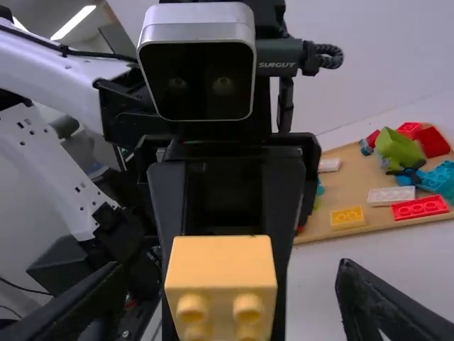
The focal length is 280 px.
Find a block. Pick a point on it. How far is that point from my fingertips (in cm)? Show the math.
Where the fingertips would meet: pixel (229, 275), depth ~ 9.5 cm
Block: pixel (222, 273), depth ~ 8.1 cm
Forward = object depth - fingertip depth = 8.1 - 9.5 = -1.4 cm
Right of the fingertips ~ -0.2 cm
Down from the fingertips ~ -0.6 cm
Total distance = sqrt(forward**2 + right**2 + down**2) = sqrt((-1.4)**2 + (-0.2)**2 + (-0.6)**2) = 1.5 cm
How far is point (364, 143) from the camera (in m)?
0.582
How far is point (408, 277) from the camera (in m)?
0.330
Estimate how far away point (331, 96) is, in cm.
69.1
